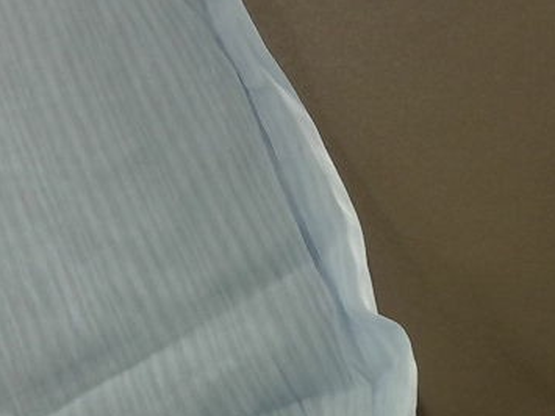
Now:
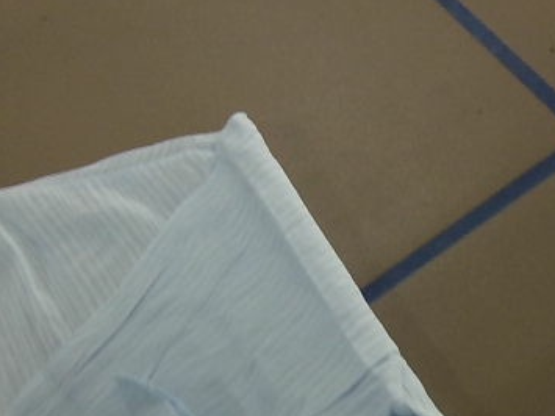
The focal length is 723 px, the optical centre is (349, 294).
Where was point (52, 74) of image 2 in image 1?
out of view
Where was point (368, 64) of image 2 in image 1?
out of view
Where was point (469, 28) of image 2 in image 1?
out of view
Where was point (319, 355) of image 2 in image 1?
out of view
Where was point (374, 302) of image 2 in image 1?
out of view
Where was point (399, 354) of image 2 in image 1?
out of view
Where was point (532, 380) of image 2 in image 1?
out of view
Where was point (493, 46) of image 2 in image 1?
out of view
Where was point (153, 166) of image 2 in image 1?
out of view
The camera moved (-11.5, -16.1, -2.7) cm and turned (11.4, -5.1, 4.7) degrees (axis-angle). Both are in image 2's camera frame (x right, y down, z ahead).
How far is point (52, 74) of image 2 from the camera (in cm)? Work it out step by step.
Match in image 1: out of view, so can't triangulate
Depth ≈ 48.9 cm
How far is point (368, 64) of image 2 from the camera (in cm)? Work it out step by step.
Match in image 1: out of view, so can't triangulate
Depth ≈ 43.3 cm
